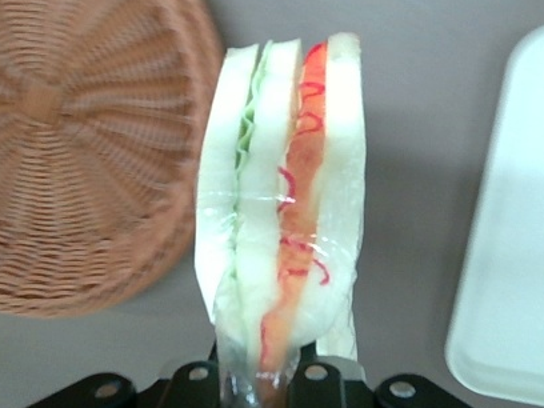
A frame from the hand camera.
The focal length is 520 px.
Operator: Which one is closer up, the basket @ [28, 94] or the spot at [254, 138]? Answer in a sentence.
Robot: The spot at [254, 138] is nearer.
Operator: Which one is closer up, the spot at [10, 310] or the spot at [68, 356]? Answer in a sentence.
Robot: The spot at [10, 310] is nearer.
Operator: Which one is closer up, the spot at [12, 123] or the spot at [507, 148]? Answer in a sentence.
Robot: The spot at [507, 148] is nearer.
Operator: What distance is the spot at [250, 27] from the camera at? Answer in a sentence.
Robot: The spot at [250, 27] sits about 35.2 cm away.
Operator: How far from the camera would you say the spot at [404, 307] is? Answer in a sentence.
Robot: Its depth is about 38.4 cm.
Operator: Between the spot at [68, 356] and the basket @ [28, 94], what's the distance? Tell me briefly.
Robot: Somewhere around 21.8 cm.
